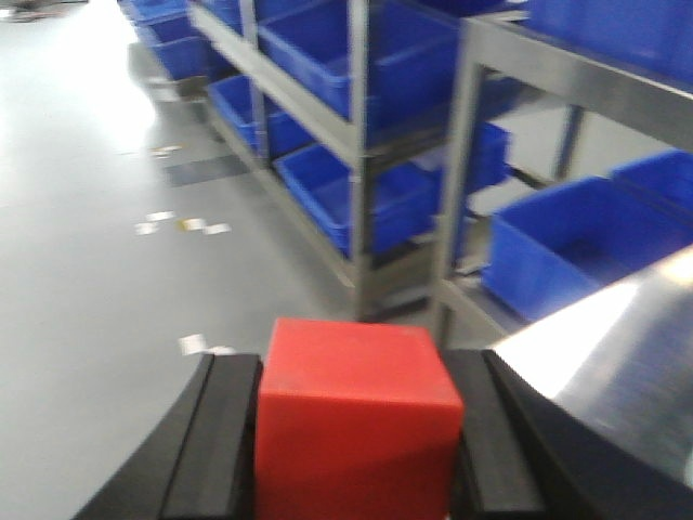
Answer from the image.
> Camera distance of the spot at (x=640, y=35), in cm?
68.0
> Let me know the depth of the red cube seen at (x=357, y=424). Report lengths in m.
0.087
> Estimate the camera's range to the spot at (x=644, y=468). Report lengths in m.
0.073
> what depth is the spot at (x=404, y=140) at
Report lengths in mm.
1281
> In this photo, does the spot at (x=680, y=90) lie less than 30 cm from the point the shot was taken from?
no
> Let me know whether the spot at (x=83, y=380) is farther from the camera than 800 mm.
yes
